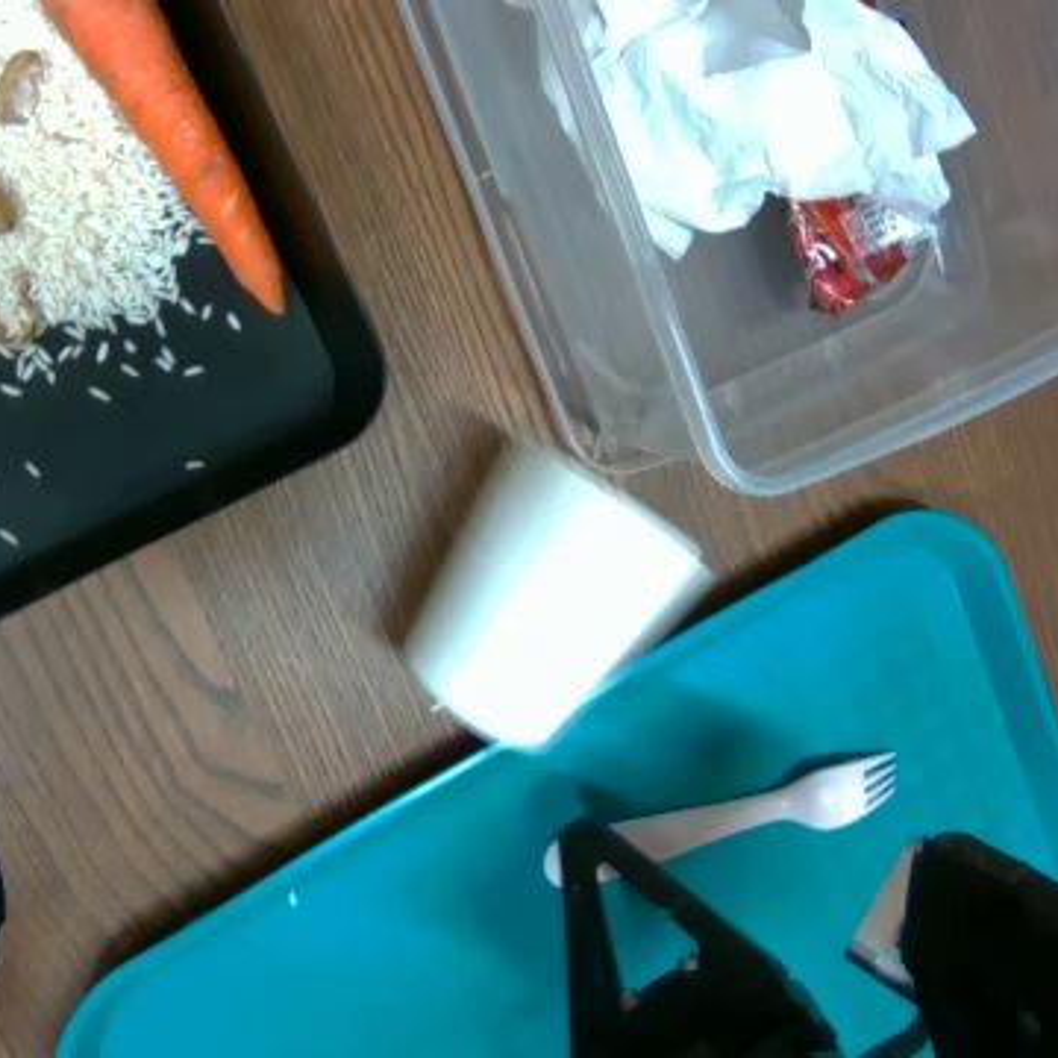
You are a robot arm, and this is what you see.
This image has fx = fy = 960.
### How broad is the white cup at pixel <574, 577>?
2.7 inches

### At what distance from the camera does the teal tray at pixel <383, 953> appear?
14.1 inches

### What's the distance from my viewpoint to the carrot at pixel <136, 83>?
10.9 inches

